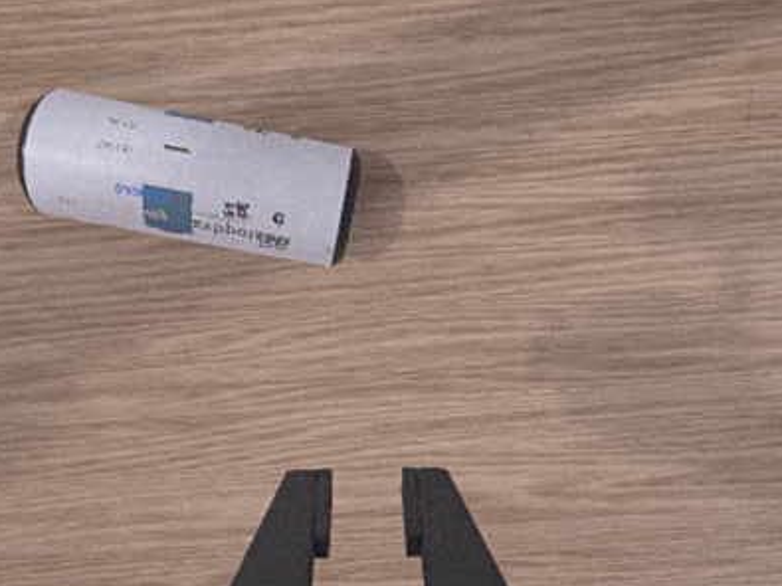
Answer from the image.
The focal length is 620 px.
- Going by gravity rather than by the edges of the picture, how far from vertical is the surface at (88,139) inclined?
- 61 degrees
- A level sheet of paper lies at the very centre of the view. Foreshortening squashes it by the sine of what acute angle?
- 70 degrees
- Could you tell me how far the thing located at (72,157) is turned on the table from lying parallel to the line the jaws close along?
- 12 degrees
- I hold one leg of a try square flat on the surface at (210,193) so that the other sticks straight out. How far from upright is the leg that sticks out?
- 4 degrees
